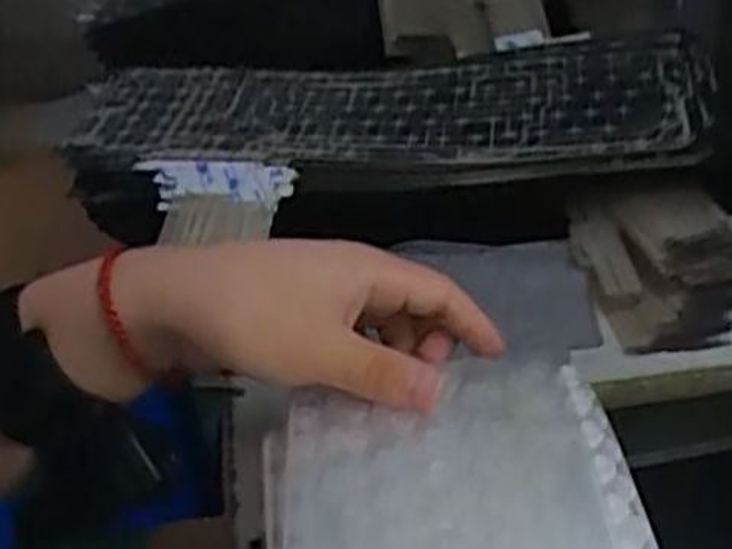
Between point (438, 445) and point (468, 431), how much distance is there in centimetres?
1.5

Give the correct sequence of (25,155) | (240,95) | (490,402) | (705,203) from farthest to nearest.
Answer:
(25,155)
(240,95)
(705,203)
(490,402)

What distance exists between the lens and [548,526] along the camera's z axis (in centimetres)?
34.7

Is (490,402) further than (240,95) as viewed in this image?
No

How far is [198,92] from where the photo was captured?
0.65 m

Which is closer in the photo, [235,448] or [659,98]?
[235,448]

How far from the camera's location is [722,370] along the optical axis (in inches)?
21.64

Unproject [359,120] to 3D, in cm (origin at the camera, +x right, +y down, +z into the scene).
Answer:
(-0.4, -9.4, 61.3)

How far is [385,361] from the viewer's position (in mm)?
406

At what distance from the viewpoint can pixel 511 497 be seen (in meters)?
0.36

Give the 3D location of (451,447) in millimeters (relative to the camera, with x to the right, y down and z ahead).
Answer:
(33, 66, 387)

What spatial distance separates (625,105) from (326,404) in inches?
11.68

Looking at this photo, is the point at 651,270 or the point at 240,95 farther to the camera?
the point at 240,95

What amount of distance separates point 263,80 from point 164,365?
0.913ft

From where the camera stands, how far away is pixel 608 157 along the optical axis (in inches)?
21.93

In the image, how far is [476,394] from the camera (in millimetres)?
414

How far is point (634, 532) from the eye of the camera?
34.8 centimetres

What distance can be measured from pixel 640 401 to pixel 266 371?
0.738 feet

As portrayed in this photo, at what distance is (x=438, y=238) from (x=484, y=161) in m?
0.06

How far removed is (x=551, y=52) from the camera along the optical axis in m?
0.62

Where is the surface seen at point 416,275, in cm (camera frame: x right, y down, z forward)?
(2.2, 0.0, 43.3)

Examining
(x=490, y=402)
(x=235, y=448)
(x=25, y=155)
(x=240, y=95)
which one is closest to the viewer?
(x=490, y=402)

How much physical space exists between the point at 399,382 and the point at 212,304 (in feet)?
0.28
